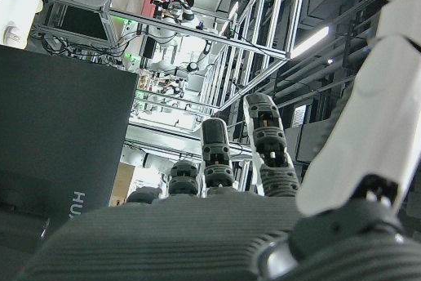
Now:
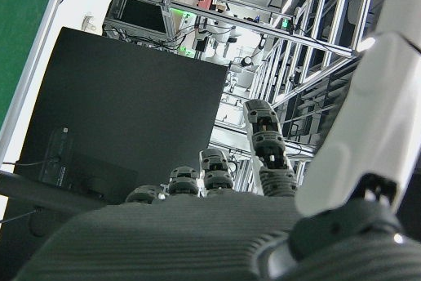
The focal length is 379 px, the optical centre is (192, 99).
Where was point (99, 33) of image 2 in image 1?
[23, 43]
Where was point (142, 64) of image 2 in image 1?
[53, 74]
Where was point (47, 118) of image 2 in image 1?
out of view
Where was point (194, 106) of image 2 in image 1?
[106, 114]
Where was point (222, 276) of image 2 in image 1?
on the gripper
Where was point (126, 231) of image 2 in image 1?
on the gripper
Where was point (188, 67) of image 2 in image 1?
[99, 76]
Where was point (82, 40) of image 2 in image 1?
out of view
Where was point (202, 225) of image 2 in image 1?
on the gripper
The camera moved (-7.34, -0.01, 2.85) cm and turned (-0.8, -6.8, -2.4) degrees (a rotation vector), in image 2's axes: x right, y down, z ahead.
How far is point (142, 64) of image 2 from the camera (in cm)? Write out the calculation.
Same point in image 1: (53, 74)
Lens distortion: small
Corrected for the turn = (53, 74) rotated by (0.8, 6.8, 2.4) degrees = (103, 65)
Shift in x = 103 − 142 = -39 px
Pixels from centre = 103 − 192 = -89 px
Depth = (focal length × move right − pixels from centre × move ahead) / shift = (379 × (-7.34) − (-89) × 2.85) / (-39) = (-2781.86 − (-253.65)) / (-39) = -2528.21 / (-39) = 64.8 cm
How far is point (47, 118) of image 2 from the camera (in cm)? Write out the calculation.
Same point in image 1: out of view, so can't triangulate
Depth ≈ 67.1 cm
